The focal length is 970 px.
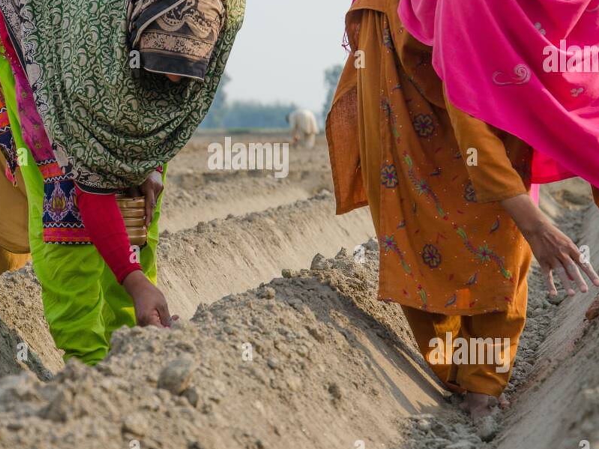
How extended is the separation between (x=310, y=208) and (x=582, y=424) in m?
6.17

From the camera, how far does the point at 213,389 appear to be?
283 cm

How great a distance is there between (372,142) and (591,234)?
5.41 meters

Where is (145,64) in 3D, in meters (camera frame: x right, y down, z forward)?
(-0.50, -0.52, 3.09)

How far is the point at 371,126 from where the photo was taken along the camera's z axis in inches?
146

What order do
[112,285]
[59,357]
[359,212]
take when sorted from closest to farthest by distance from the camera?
[112,285] < [59,357] < [359,212]

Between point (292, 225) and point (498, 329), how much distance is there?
14.6 ft

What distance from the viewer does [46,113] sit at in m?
3.30

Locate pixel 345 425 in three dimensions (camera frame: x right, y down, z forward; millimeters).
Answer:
(149, 659, 3219)

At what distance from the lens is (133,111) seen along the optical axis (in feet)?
10.6

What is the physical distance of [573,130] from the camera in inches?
131

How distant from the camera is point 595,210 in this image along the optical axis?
34.0 ft

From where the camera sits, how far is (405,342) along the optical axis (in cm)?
426

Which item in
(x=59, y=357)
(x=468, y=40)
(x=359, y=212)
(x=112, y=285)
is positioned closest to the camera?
(x=468, y=40)

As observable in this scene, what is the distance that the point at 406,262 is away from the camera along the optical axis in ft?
11.9

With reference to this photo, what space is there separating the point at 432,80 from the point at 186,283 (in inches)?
111

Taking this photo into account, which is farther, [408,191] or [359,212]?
[359,212]

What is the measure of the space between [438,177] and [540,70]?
541 mm

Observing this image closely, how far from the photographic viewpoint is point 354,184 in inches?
155

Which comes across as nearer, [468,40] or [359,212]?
[468,40]

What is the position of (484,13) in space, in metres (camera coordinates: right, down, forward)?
(0.61, -0.70, 3.21)

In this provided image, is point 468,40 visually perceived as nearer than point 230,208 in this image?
Yes

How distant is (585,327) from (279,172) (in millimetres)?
9437
